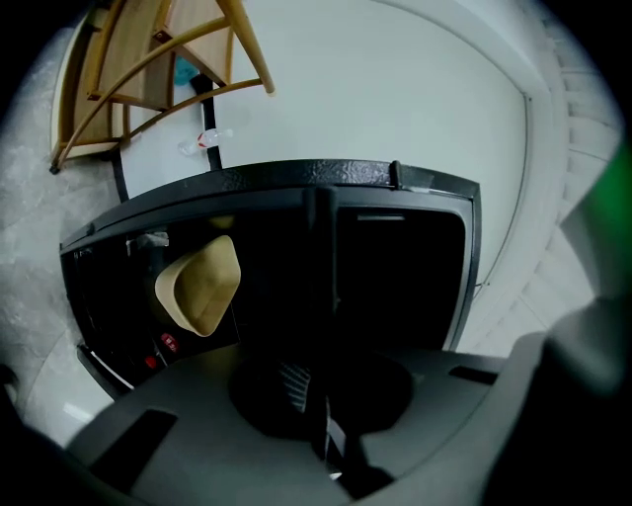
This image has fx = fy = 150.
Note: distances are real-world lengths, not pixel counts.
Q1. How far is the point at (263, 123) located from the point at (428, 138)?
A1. 71.5 centimetres.

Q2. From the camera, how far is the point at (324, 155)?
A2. 53.5 centimetres.

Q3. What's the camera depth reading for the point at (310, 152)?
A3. 52.6 centimetres.

